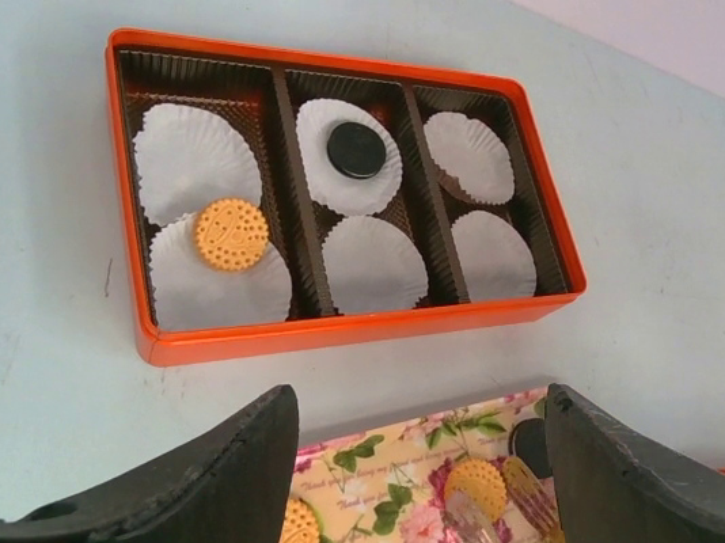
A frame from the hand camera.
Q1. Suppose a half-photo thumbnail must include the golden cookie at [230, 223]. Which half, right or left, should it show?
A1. left

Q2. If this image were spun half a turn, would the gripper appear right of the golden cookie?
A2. no

